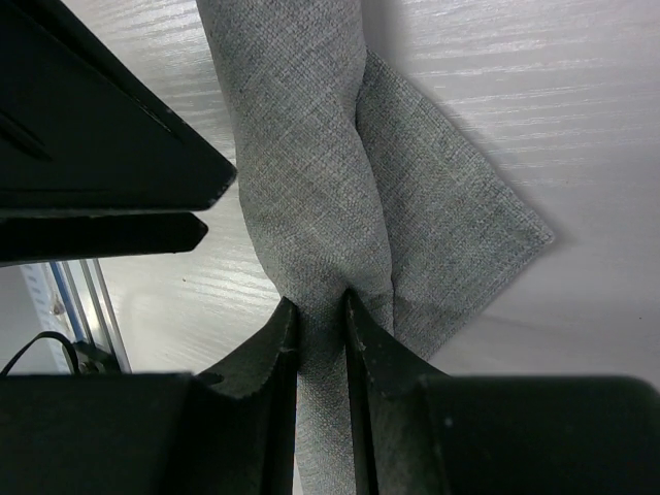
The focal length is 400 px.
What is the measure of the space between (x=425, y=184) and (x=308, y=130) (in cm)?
4.1

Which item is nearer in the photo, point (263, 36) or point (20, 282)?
point (263, 36)

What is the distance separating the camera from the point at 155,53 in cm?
17.6

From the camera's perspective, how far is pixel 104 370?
0.31 m

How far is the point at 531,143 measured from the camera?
0.11m

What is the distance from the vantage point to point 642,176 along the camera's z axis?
9.7cm

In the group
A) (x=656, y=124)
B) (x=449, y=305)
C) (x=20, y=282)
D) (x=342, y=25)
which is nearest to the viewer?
(x=656, y=124)

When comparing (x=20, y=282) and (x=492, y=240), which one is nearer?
(x=492, y=240)

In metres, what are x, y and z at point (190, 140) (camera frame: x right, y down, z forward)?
(-0.030, -0.023, 0.087)

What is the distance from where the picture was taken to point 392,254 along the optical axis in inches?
5.52

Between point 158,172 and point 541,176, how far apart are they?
9.7cm

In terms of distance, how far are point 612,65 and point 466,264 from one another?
0.06m

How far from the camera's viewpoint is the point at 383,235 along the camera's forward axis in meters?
0.13

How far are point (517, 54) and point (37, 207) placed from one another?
11.4cm

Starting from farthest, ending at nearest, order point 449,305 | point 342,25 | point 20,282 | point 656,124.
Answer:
point 20,282 → point 449,305 → point 342,25 → point 656,124

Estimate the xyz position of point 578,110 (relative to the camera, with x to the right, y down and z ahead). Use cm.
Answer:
(6.2, -3.4, 9.9)

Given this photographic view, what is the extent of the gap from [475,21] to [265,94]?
6.0 centimetres

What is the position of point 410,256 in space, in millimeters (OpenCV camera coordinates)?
(28, 3, 138)

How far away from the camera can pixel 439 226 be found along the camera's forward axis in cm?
13.0

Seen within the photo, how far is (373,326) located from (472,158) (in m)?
0.06

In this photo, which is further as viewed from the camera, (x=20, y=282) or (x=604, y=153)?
(x=20, y=282)

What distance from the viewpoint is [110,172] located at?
79 mm

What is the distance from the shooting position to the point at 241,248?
18.7 centimetres
